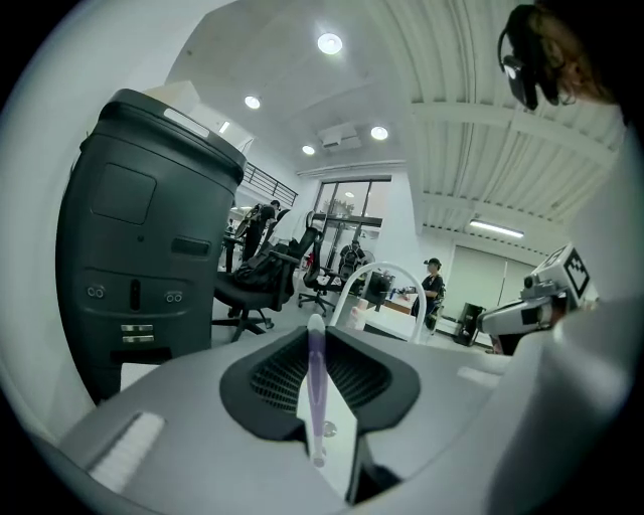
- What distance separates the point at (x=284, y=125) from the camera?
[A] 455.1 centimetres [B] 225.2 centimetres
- [A] 455.1 centimetres
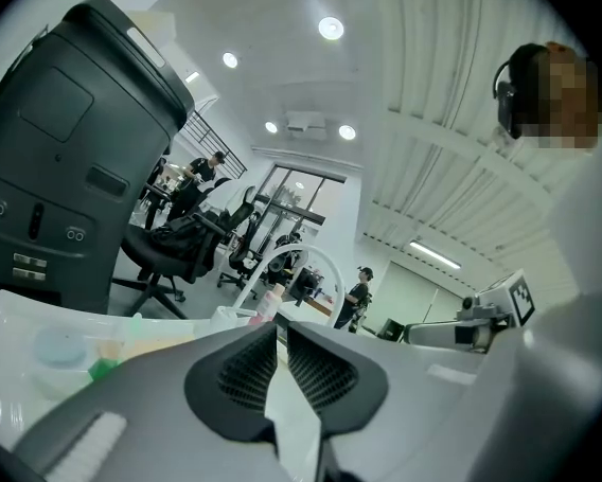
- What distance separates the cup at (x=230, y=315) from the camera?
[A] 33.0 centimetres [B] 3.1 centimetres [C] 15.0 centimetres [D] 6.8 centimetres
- [A] 33.0 centimetres
